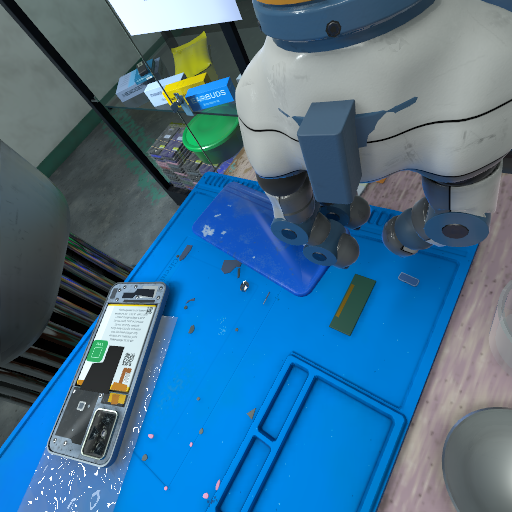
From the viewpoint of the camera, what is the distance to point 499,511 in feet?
0.567

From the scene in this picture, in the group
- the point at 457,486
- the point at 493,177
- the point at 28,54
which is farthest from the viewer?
the point at 28,54

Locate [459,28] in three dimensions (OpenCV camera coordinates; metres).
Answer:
(0.057, -0.064, 0.092)

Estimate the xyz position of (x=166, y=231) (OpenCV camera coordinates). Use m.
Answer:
(-0.106, -0.029, 0.387)

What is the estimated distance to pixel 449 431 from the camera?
0.655ft

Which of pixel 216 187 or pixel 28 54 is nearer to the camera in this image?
pixel 216 187

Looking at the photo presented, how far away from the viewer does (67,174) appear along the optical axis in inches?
88.54

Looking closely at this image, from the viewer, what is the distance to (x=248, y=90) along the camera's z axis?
0.429 ft

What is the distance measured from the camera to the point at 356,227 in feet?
0.700

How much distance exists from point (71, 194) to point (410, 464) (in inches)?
91.83

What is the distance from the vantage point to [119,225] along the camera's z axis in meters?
1.721

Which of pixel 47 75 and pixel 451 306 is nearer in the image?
pixel 451 306

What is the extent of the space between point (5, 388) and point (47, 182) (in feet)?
1.203

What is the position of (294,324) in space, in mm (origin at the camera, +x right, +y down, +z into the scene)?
(32, 56, 269)

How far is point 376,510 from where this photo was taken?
7.53 inches

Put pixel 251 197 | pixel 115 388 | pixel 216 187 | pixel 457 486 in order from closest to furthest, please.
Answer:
pixel 457 486 → pixel 115 388 → pixel 251 197 → pixel 216 187

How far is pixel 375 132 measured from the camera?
106mm

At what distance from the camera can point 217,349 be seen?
284 millimetres

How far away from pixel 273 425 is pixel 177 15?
2.340ft

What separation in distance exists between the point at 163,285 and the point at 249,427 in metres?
0.160

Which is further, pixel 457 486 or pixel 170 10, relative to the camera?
pixel 170 10

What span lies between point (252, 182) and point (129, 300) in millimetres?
185

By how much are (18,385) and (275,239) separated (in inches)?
21.98
